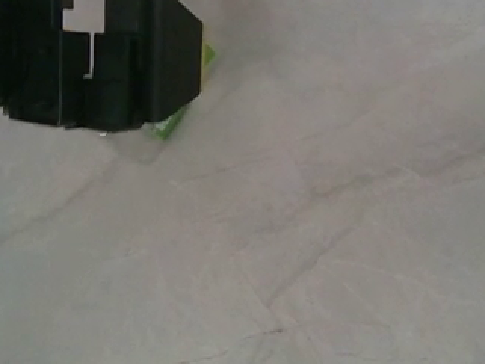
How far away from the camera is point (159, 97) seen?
27.4cm

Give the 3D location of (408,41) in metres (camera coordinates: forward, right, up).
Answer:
(0.363, 0.103, 0.087)

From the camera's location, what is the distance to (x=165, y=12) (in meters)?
0.27

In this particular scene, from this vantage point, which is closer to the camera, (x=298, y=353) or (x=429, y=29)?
(x=298, y=353)

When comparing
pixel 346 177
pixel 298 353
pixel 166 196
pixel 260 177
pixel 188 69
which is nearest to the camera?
pixel 188 69

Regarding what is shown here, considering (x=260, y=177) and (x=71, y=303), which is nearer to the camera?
(x=260, y=177)

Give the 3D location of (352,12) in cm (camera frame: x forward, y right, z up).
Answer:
(39.3, 7.4, 11.3)

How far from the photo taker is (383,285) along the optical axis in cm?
31.1

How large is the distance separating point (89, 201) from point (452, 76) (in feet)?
0.88

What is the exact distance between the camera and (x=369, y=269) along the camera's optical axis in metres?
0.32

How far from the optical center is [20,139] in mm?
514

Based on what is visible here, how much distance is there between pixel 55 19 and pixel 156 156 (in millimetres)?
182

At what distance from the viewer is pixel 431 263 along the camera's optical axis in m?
0.30

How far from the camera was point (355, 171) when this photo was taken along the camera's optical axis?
13.61 inches

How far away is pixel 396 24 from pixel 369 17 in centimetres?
2.1

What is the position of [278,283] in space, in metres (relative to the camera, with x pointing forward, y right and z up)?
(0.341, 0.021, -0.058)

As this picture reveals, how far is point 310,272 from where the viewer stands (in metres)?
0.33

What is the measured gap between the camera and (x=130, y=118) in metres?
0.27

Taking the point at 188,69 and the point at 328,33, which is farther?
the point at 328,33

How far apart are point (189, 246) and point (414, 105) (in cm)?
16.5

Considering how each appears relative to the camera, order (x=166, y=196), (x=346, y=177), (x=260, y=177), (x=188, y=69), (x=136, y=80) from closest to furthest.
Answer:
(x=136, y=80)
(x=188, y=69)
(x=346, y=177)
(x=260, y=177)
(x=166, y=196)

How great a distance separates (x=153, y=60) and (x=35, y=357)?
0.803 feet

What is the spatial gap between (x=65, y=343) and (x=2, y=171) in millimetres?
180
